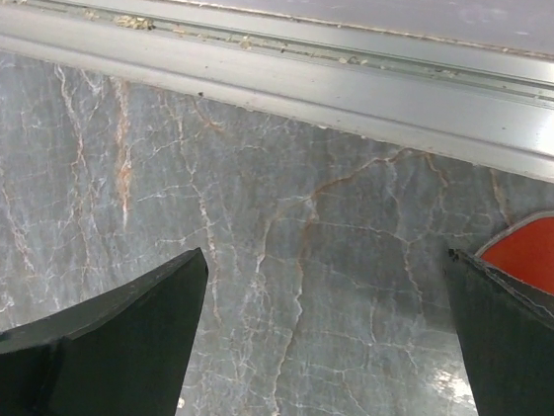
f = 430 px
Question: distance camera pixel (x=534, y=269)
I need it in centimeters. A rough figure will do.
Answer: About 13 centimeters.

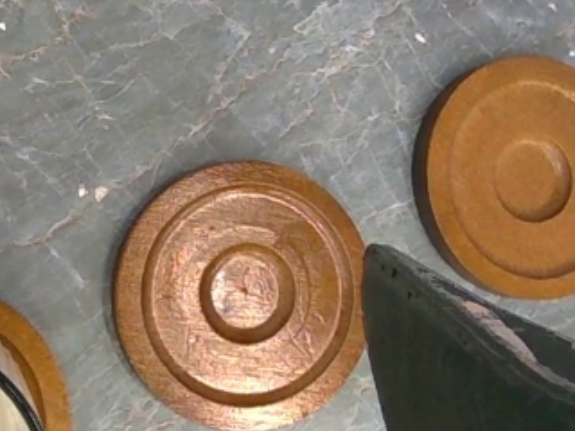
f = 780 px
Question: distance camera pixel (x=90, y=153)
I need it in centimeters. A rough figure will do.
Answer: About 31 centimeters.

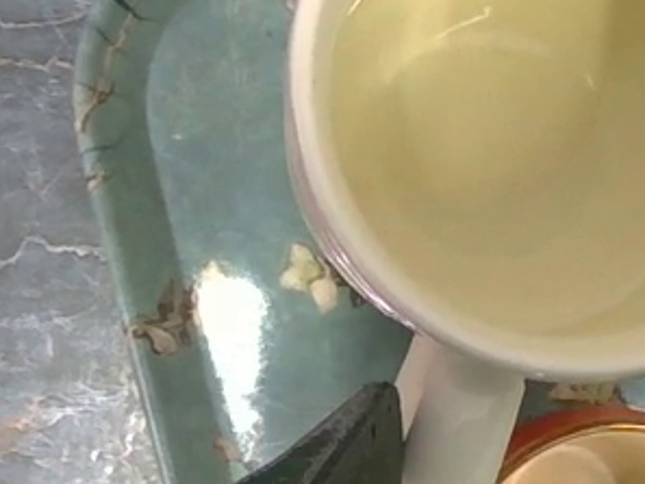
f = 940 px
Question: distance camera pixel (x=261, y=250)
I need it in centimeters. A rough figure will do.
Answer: About 22 centimeters.

